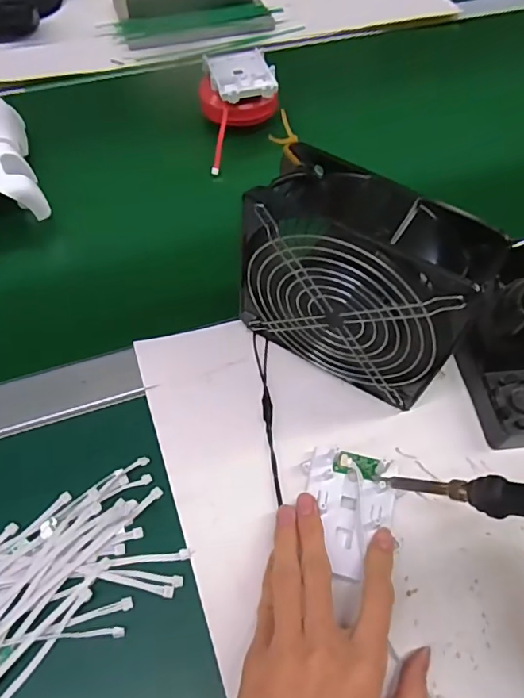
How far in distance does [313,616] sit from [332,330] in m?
0.18

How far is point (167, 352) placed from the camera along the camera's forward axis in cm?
40.8

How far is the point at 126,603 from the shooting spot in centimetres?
31.5

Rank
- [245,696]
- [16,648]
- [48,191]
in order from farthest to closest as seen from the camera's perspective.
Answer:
1. [48,191]
2. [16,648]
3. [245,696]

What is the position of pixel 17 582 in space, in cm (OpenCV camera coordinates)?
(-14.9, 14.2, 31.4)

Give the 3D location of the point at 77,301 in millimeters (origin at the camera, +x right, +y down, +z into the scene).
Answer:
(-190, -49, 530)

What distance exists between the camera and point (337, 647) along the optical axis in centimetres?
26.6

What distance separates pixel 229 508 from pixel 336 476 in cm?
7.6

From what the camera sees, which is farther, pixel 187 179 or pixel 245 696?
pixel 187 179

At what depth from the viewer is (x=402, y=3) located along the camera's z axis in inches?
28.58

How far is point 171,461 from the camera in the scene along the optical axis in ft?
1.20

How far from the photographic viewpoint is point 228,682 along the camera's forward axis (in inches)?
11.65

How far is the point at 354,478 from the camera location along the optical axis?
354mm

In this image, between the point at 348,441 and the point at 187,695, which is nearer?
the point at 187,695

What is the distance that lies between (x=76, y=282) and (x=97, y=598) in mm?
319

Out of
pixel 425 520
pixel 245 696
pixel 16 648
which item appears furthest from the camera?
pixel 425 520

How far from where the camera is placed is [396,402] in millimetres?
384

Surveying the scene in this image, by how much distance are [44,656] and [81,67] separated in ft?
2.04

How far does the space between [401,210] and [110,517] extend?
265 mm

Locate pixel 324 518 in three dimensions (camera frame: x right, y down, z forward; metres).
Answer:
(0.041, 0.111, 0.338)

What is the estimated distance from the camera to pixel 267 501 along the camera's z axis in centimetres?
35.2

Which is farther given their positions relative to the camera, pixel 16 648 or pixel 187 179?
pixel 187 179

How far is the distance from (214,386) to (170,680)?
7.57 inches
